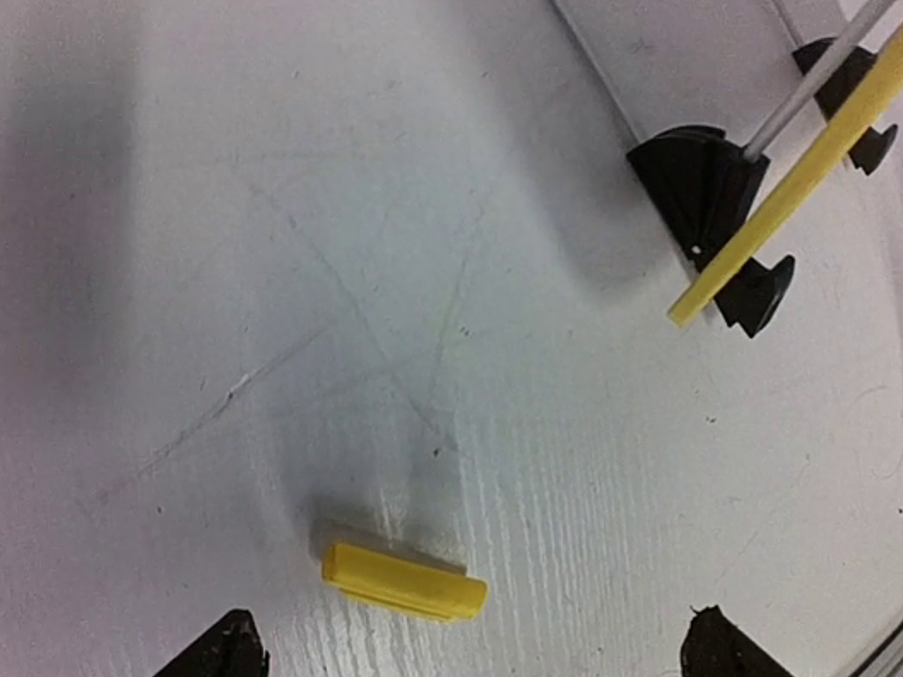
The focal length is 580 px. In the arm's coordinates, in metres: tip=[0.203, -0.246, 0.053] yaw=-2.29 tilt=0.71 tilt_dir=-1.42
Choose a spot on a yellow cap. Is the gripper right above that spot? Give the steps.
Yellow cap: at (375, 578)
Spot straight below the gripper: (389, 571)
Offset right in the image ≈ -0.004 m
Offset up in the image ≈ -0.002 m
Image right, in the arm's axes = (cos(yaw), sin(yaw)) = (cos(-2.29), sin(-2.29)) = (-0.659, -0.752)
Image up, in the arm's axes = (-sin(yaw), cos(yaw)) = (0.752, -0.659)
Move = offset right × image right + offset up × image up = -0.004 × (-0.659, -0.752) + (-0.002) × (0.752, -0.659) = (0.001, 0.004) m
Target = tip + move = (0.203, -0.246) + (0.001, 0.004) = (0.204, -0.242) m
Length of the move = √(0.001² + 0.004²) = 0.004 m
Lined up (within 0.02 m)? 0.004 < 0.02, so yes
